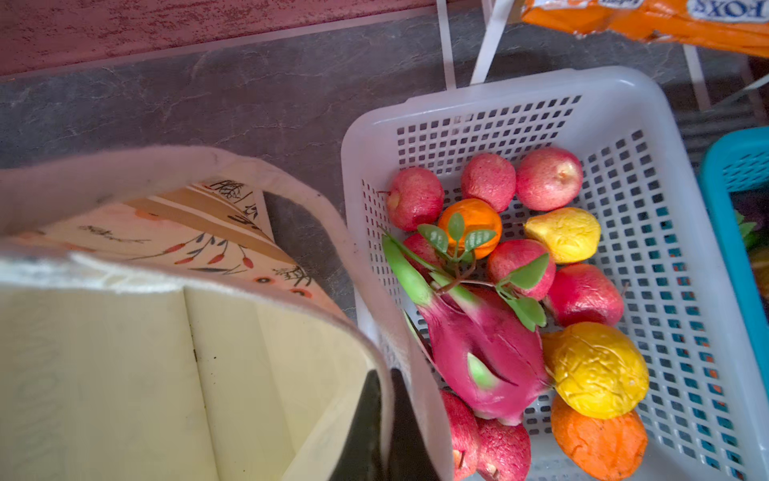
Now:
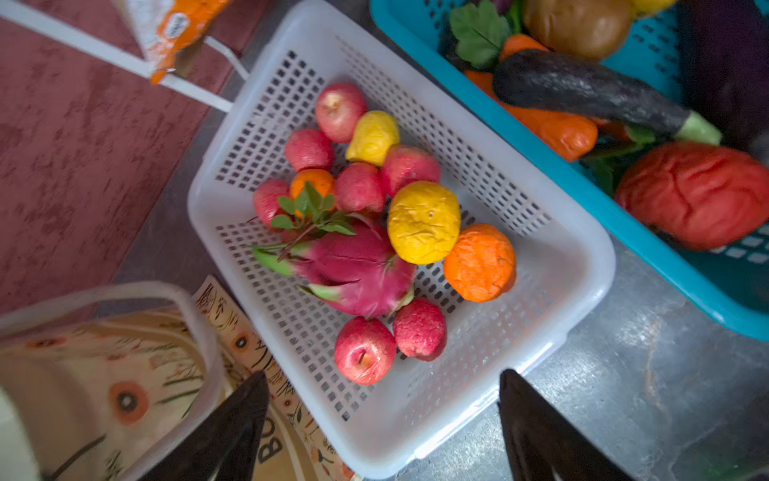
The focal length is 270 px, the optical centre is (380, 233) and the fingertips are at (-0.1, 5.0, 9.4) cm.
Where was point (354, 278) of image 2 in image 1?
[514, 380]
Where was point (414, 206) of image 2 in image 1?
[627, 366]
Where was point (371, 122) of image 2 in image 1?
[591, 227]
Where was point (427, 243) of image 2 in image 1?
[612, 406]
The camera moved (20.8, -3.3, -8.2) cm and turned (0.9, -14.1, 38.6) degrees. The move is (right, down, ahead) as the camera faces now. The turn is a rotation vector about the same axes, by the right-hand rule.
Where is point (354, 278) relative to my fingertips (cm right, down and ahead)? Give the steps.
In image 1: (514, 380)
Lens distortion: small
With the camera's turn undone = (514, 380) rotated by (-0.9, 14.1, -38.6) degrees = (693, 251)
Disparity in x = 693 − 354 = 339 px
Pixels from centre = 693 − 380 = 313 px
Depth = (focal length × move right − pixels from centre × move ahead) ÷ disparity = (270 × 20.8 − 313 × (-8.2)) ÷ 339 = (5616 − (-2566.6)) ÷ 339 = 8182.6 ÷ 339 = 24.1 cm
Right of the camera ≈ -2.4 cm
Down from the camera ≈ 3.8 cm
From the fingertips = (right, down, depth) − fingertips = (-2.4, 3.8, 24.1) − (-0.1, 5.0, 9.4) = (-2.3, -1.2, 14.7) cm
Is that point where the fingertips would close? no
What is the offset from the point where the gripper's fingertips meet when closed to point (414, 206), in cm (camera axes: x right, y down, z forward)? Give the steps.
In image 1: (627, 366)
Lens distortion: small
With the camera's turn undone = (627, 366) rotated by (-0.9, 14.1, -38.6) degrees = (837, 141)
Disparity in x = 837 − 414 = 423 px
Pixels from centre = 837 − 380 = 457 px
Depth = (focal length × move right − pixels from centre × move ahead) ÷ disparity = (270 × 20.8 − 457 × (-8.2)) ÷ 423 = (5616 − (-3747.4)) ÷ 423 = 9363.4 ÷ 423 = 22.1 cm
Right of the camera = (x − centre x) × depth ÷ focal length = (414 − 380) × 22.1 ÷ 270 = 2.8 cm
Down from the camera = (y − centre y) × depth ÷ focal length = (206 − 233) × 22.1 ÷ 270 = -2.2 cm
From the fingertips = (right, down, depth) − fingertips = (2.8, -2.2, 22.1) − (-0.1, 5.0, 9.4) = (2.9, -7.2, 12.7) cm
Is that point where the fingertips would close? no
